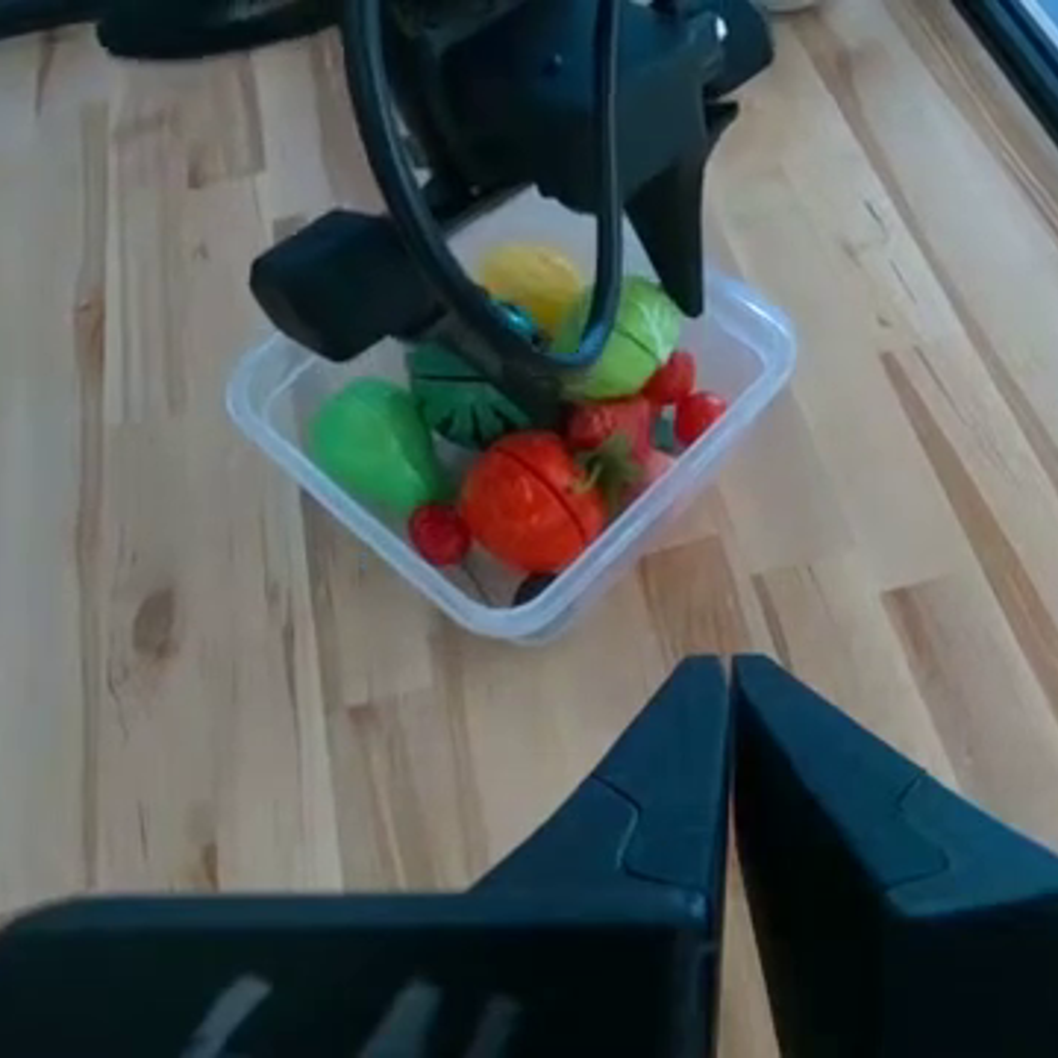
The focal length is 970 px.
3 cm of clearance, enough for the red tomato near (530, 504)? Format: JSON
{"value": false}

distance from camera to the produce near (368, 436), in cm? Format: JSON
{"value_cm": 37.5}

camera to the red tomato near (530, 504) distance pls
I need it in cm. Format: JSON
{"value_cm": 34.9}

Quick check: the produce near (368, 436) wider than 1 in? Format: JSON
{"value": true}

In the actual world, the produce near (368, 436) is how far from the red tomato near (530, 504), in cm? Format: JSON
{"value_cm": 7.6}

